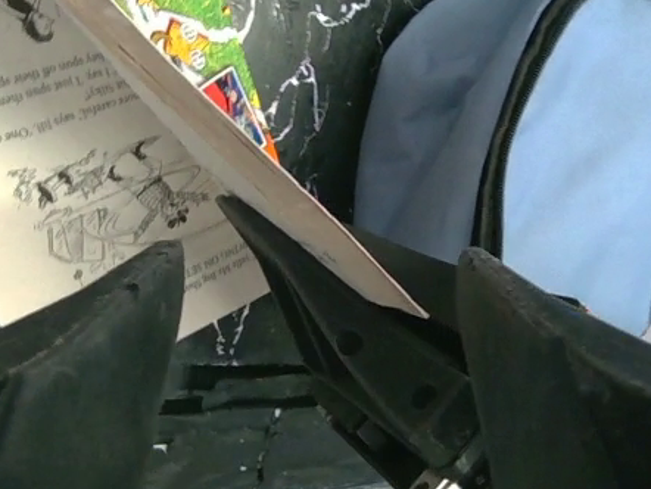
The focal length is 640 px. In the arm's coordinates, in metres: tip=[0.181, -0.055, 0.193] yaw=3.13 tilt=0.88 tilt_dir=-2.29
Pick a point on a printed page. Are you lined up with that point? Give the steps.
Printed page: at (71, 181)
Where the gripper would land if lowered vertically: (77, 139)
Gap right in the picture ≈ -0.005 m
Gap up in the picture ≈ -0.019 m
Picture right, in the arm's axes = (cos(yaw), sin(yaw)) = (cos(3.13), sin(3.13)) = (-1.000, 0.012)
Picture up, in the arm's axes = (-sin(yaw), cos(yaw)) = (-0.012, -1.000)
Move = gap right × picture right + gap up × picture up = -0.005 × (-1.000, 0.012) + (-0.019) × (-0.012, -1.000) = (0.005, 0.019) m
Goal = tip + move = (0.181, -0.055) + (0.005, 0.019) = (0.186, -0.036) m
Length of the move = √(0.005² + 0.019²) = 0.01965 m
Lined up (within 0.02 m)? 0.01965 < 0.02, so yes
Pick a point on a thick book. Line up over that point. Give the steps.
Thick book: at (64, 133)
Where the gripper would land if lowered vertically: (77, 139)
Gap right in the picture ≈ -0.005 m
Gap up in the picture ≈ 0.003 m
Picture right, in the arm's axes = (cos(yaw), sin(yaw)) = (cos(3.13), sin(3.13)) = (-1.000, 0.012)
Picture up, in the arm's axes = (-sin(yaw), cos(yaw)) = (-0.012, -1.000)
Move = gap right × picture right + gap up × picture up = -0.005 × (-1.000, 0.012) + 0.003 × (-0.012, -1.000) = (0.005, -0.003) m
Goal = tip + move = (0.181, -0.055) + (0.005, -0.003) = (0.186, -0.058) m
Length of the move = √(0.005² + (-0.003)²) = 0.006 m
Lined up to begin with (within 0.02 m)? 0.006 < 0.02, so yes
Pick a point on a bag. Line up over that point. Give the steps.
Bag: at (583, 142)
Where the gripper would land if lowered vertically: (77, 139)
Gap right in the picture ≈ 0.248 m
Gap up in the picture ≈ -0.016 m
Picture right, in the arm's axes = (cos(yaw), sin(yaw)) = (cos(3.13), sin(3.13)) = (-1.000, 0.012)
Picture up, in the arm's axes = (-sin(yaw), cos(yaw)) = (-0.012, -1.000)
Move = gap right × picture right + gap up × picture up = 0.248 × (-1.000, 0.012) + (-0.016) × (-0.012, -1.000) = (-0.248, 0.019) m
Goal = tip + move = (0.181, -0.055) + (-0.248, 0.019) = (-0.067, -0.036) m
Length of the move = √((-0.248)² + 0.019²) = 0.249 m
Lined up to begin with (within 0.02 m)? 0.249 ≥ 0.02, so no
